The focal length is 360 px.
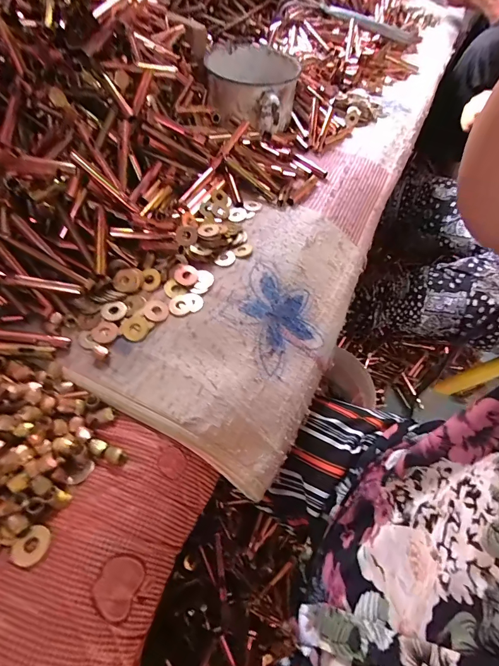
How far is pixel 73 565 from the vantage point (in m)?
0.24

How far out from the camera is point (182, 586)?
1.662 ft

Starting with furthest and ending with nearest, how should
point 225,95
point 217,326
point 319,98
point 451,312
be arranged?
point 451,312
point 319,98
point 225,95
point 217,326

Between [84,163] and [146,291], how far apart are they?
0.463 ft

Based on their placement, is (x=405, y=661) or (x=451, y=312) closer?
(x=405, y=661)

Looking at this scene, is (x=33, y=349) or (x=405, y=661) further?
(x=33, y=349)

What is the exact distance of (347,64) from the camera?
73.0cm

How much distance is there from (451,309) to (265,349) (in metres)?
0.51

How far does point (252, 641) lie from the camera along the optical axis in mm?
493

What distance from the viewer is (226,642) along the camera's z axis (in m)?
0.48

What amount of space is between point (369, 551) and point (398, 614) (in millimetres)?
42

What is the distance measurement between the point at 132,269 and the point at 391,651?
383mm

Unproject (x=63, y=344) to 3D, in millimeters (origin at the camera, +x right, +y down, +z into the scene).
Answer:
(-175, 10, 334)

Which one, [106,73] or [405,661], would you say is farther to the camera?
[106,73]

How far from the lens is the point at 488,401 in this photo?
22.1 centimetres

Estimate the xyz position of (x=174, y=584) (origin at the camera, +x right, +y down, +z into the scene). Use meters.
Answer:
(-0.106, 0.358, 0.506)

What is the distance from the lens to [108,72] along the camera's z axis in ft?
1.32

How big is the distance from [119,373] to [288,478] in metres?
0.21

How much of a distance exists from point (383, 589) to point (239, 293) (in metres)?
0.28

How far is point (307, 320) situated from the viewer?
40.4 cm

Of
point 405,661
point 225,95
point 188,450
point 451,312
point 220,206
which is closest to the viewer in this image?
point 405,661

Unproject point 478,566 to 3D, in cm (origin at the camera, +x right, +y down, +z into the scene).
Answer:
(12.3, 12.5, 19.0)

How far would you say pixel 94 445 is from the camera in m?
0.29
